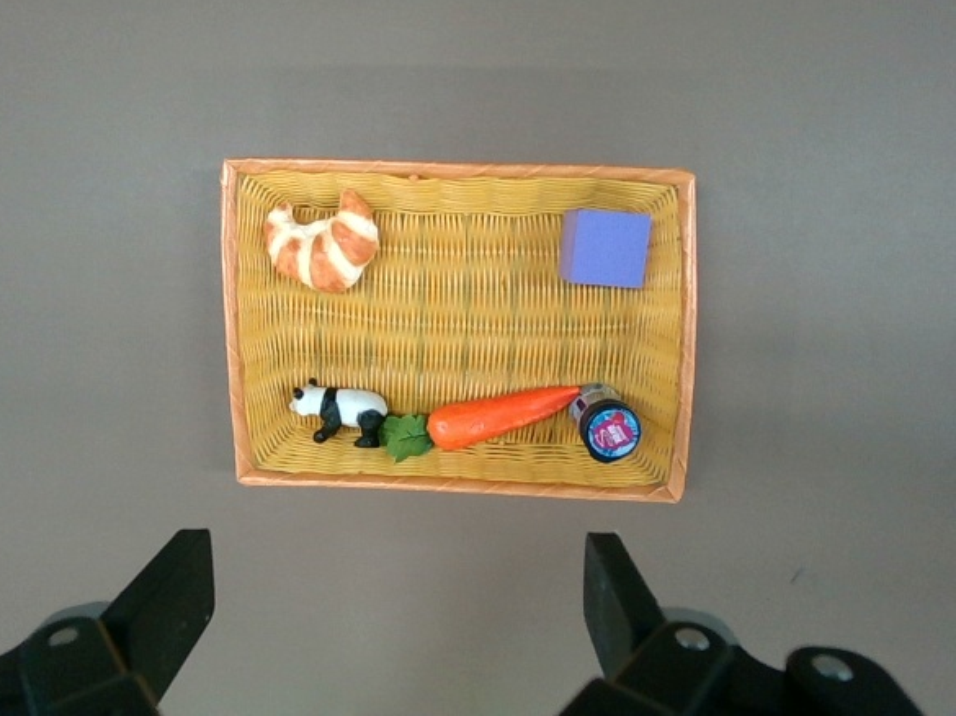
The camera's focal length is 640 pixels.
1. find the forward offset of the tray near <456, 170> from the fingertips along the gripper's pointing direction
Something like 375 mm.
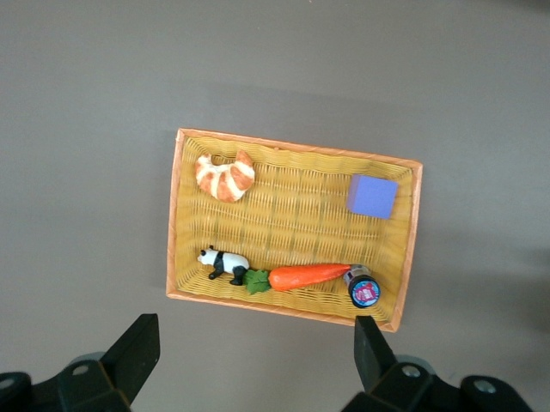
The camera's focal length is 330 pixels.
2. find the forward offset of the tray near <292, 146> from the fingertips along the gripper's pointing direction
Something like 377 mm.
